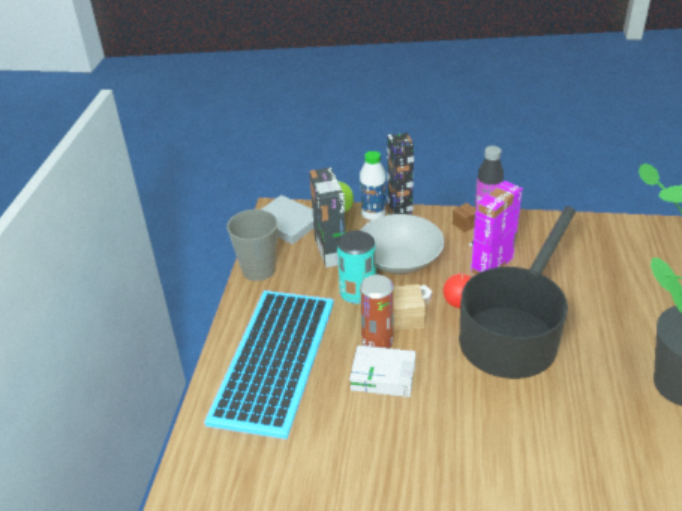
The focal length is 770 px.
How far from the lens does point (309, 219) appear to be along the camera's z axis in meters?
1.540

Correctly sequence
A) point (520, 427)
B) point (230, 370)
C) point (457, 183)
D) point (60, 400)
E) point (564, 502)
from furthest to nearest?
point (457, 183), point (60, 400), point (230, 370), point (520, 427), point (564, 502)

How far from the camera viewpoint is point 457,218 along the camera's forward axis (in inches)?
59.78

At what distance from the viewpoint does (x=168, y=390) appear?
1.957 metres

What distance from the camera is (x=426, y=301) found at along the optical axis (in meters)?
1.360

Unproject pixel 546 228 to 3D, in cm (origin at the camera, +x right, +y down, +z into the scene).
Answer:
(41.0, -5.4, 152.0)

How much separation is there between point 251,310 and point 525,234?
1.840 feet

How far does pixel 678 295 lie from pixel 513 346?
25.9 cm

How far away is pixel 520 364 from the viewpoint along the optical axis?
1200mm

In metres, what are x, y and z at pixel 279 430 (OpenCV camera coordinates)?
(-0.092, 0.262, 1.147)

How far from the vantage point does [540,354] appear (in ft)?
3.917

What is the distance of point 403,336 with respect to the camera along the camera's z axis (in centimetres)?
130.6

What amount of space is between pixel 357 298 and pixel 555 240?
360 mm

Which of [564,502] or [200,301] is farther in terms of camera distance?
[200,301]

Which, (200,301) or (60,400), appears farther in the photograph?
(200,301)

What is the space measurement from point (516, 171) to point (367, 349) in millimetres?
1754

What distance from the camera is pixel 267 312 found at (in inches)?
52.82
